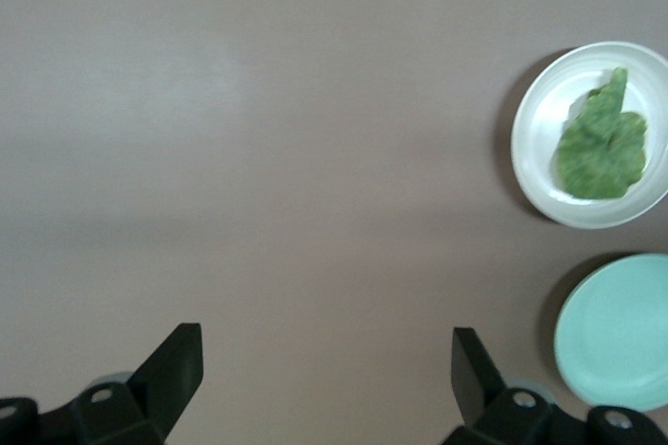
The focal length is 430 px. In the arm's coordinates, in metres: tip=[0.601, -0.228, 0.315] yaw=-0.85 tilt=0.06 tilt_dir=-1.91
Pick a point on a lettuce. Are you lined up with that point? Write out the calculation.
Lettuce: pixel (600, 145)
Where the gripper would land: (336, 202)
Error right in the picture: about 0.288 m
Error up in the picture: about 0.058 m
Picture right, in the arm's axes = (cos(yaw), sin(yaw)) = (cos(-0.85), sin(-0.85)) = (0.660, -0.751)
Picture up, in the arm's axes = (-sin(yaw), cos(yaw)) = (0.751, 0.660)
Move = error right * picture right + error up * picture up = 0.288 * (0.660, -0.751) + 0.058 * (0.751, 0.660) = (0.234, -0.178) m
Goal = tip + move = (0.601, -0.228) + (0.234, -0.178) = (0.835, -0.406) m
Length of the move = sqrt(0.234^2 + (-0.178)^2) = 0.294 m
Lined up (within 0.02 m)? 0.294 >= 0.02, so no
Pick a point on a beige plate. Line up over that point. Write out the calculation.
Beige plate: pixel (538, 138)
Where the gripper would land: (336, 202)
Error right in the picture: about 0.223 m
Error up in the picture: about 0.066 m
Picture right, in the arm's axes = (cos(yaw), sin(yaw)) = (cos(-0.85), sin(-0.85)) = (0.660, -0.751)
Picture up, in the arm's axes = (-sin(yaw), cos(yaw)) = (0.751, 0.660)
Move = error right * picture right + error up * picture up = 0.223 * (0.660, -0.751) + 0.066 * (0.751, 0.660) = (0.197, -0.124) m
Goal = tip + move = (0.601, -0.228) + (0.197, -0.124) = (0.798, -0.352) m
Length of the move = sqrt(0.197^2 + (-0.124)^2) = 0.233 m
Lined up before the move (within 0.02 m)? 0.233 >= 0.02, so no
